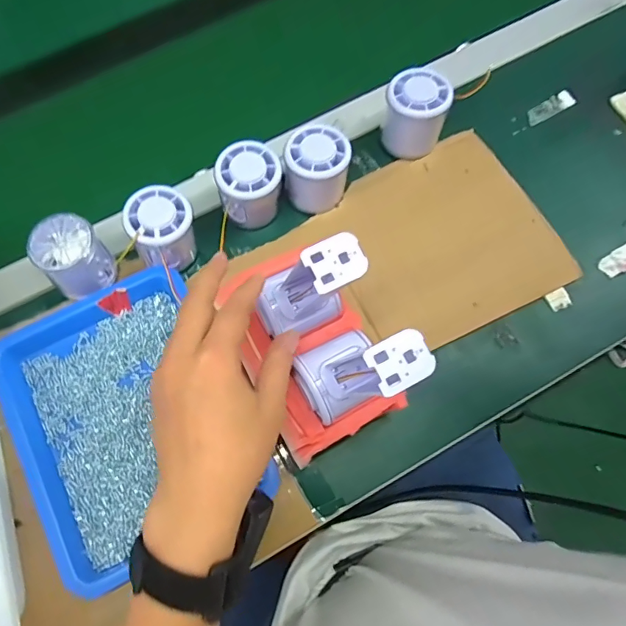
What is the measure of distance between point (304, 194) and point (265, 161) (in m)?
0.05

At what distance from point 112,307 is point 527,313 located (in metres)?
0.36

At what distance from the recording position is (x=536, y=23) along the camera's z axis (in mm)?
686

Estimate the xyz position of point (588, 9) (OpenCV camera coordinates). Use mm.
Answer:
(345, -382, 648)

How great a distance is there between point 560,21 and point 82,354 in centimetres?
72.9

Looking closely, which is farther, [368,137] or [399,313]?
[368,137]

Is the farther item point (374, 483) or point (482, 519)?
point (482, 519)

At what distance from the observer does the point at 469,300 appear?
0.43m

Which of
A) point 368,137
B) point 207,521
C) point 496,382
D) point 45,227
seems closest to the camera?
point 207,521

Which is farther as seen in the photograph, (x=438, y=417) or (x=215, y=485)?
(x=438, y=417)

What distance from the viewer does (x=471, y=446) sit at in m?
0.58

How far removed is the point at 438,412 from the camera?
40.2 centimetres

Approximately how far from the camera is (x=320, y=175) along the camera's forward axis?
0.41m

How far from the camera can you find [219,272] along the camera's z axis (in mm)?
317

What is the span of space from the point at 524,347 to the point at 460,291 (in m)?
0.07

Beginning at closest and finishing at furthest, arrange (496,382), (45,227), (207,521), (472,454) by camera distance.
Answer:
(207,521) < (45,227) < (496,382) < (472,454)

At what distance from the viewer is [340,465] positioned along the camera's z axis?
38.3cm

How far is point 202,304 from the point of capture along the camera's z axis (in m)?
0.29

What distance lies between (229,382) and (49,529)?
206 mm

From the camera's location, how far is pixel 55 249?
14.44 inches

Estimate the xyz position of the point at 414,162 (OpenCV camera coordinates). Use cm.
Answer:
(9.7, -14.7, 47.7)

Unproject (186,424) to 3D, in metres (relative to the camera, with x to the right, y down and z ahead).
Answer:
(-0.072, 0.063, 0.254)

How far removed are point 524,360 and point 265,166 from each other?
0.28 metres
